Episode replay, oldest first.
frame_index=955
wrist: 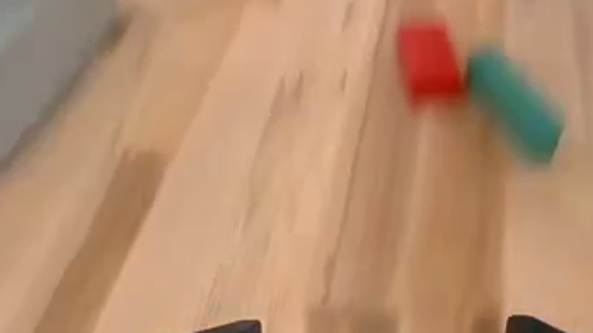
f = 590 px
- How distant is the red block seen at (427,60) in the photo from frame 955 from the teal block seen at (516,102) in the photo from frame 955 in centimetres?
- 6.4 centimetres
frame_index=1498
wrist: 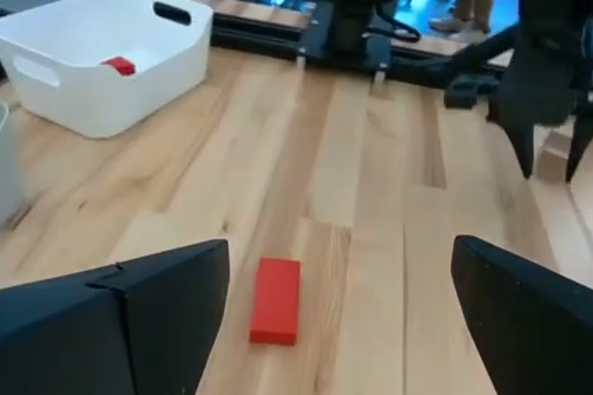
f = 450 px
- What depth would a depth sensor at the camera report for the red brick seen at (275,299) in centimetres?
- 30.3 centimetres
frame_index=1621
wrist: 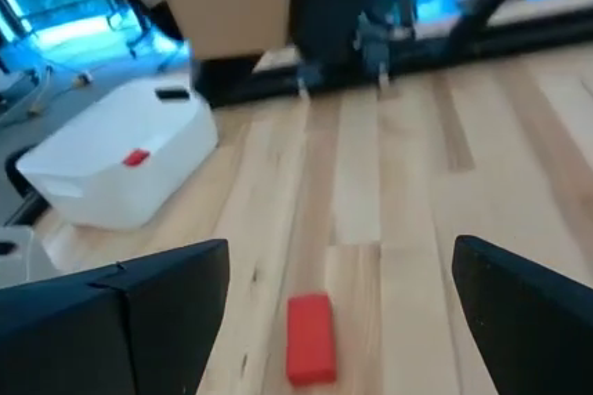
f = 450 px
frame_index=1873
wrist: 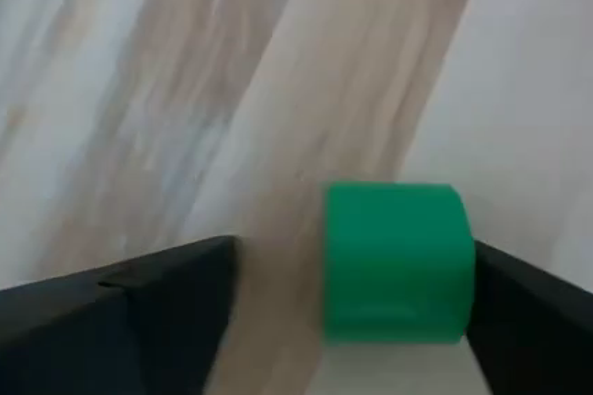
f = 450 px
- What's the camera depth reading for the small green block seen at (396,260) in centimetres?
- 9.0 centimetres
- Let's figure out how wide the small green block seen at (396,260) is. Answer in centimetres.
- 3.1 centimetres
